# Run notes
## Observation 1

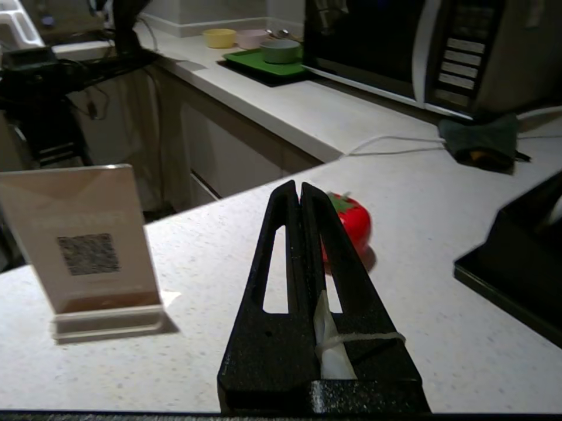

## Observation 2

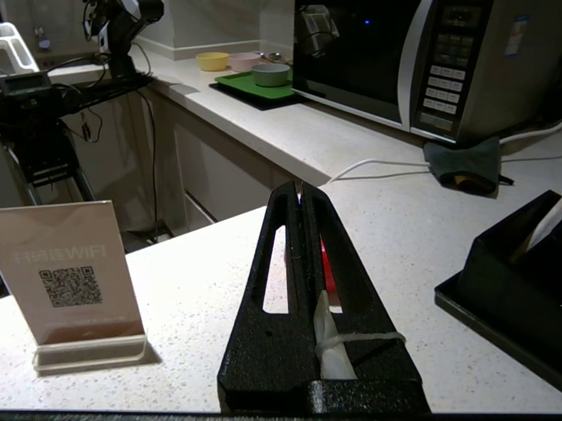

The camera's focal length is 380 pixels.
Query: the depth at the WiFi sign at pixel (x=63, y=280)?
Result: ~12.5 in
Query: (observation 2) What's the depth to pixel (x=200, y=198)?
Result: ~52.8 in
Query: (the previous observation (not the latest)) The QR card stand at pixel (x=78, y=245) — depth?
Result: ~12.3 in
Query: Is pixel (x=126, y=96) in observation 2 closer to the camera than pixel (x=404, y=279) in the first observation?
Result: no
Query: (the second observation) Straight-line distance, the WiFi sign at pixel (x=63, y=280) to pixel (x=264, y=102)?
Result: ~31.8 in
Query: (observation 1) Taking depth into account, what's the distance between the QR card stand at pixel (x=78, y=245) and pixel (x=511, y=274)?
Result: ~15.4 in
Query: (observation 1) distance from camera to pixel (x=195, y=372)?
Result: ~12.5 in
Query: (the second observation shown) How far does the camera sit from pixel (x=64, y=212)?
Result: ~11.2 in
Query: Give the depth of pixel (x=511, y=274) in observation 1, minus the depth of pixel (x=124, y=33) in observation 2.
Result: -33.6 in
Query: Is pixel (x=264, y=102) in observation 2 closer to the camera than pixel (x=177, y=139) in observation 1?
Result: yes
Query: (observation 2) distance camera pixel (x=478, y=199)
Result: ~23.9 in
